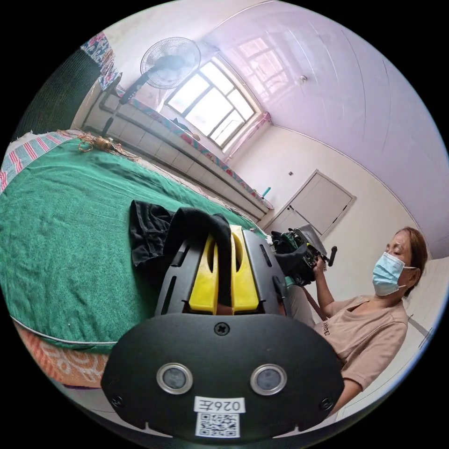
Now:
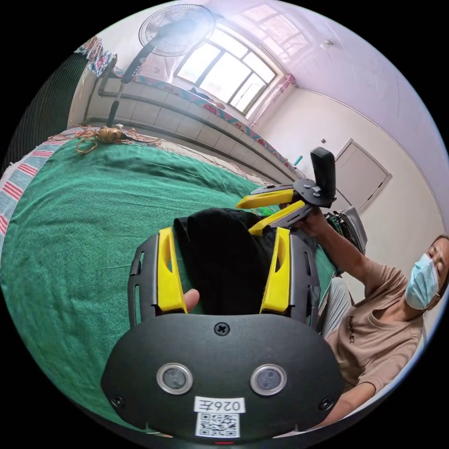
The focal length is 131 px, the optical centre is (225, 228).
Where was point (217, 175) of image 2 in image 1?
[176, 188]
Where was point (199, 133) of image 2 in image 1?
[175, 160]
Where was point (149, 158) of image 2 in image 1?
[126, 166]
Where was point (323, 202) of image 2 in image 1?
moved
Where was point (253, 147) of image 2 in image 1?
[221, 176]
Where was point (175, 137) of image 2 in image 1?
[153, 160]
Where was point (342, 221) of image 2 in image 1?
[296, 236]
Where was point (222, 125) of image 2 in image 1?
[195, 154]
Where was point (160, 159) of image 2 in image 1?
[133, 168]
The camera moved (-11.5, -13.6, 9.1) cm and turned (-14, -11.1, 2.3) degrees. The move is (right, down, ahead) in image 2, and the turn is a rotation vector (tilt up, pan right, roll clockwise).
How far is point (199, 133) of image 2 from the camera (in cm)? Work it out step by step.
Same point in image 1: (175, 160)
Lens distortion: too large to triangulate
Estimated depth ≈ 109.8 cm
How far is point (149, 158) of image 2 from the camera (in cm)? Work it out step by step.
Same point in image 1: (126, 166)
Lens distortion: too large to triangulate
Estimated depth ≈ 35.3 cm
